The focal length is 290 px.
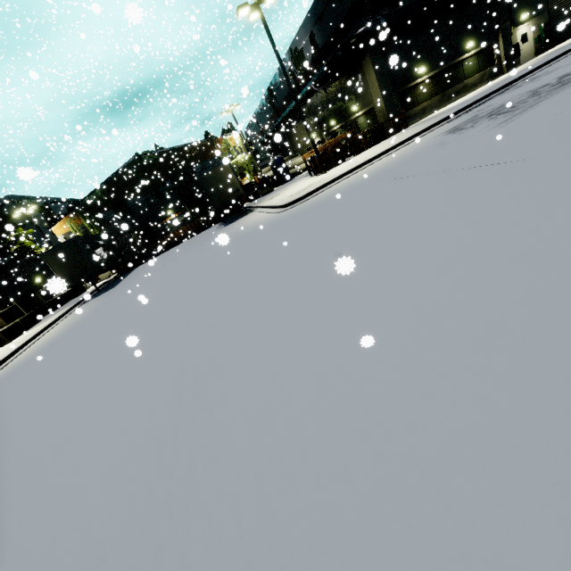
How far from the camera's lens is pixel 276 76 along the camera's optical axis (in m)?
33.4

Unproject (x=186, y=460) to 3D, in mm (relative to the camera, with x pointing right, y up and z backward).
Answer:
(-988, -1741, -2836)

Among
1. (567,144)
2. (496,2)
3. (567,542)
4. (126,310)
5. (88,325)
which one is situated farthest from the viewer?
(496,2)

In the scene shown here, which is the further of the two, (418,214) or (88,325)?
(88,325)

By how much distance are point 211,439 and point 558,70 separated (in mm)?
20907

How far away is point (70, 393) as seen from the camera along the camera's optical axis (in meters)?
6.07

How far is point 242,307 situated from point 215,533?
12.9 feet

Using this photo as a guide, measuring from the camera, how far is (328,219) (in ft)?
29.0

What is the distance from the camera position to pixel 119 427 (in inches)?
155

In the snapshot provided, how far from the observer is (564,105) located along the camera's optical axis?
25.2 ft

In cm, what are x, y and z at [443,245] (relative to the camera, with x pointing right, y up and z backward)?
(231, 58, -417)

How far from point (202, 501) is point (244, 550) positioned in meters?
0.62

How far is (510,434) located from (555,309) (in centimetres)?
129

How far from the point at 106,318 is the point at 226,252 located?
5.59 m

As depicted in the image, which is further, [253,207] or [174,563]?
[253,207]

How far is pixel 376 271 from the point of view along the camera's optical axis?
4.45m

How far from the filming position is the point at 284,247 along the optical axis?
8.33 meters

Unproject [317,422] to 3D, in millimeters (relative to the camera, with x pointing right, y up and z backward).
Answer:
(278, -1203, -2508)

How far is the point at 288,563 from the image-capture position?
173cm

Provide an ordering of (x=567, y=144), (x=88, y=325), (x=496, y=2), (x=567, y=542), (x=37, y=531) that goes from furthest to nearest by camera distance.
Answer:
(x=496, y=2), (x=88, y=325), (x=567, y=144), (x=37, y=531), (x=567, y=542)

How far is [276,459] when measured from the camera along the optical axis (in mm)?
2379

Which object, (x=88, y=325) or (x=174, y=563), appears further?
(x=88, y=325)

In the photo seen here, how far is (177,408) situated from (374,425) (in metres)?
2.62
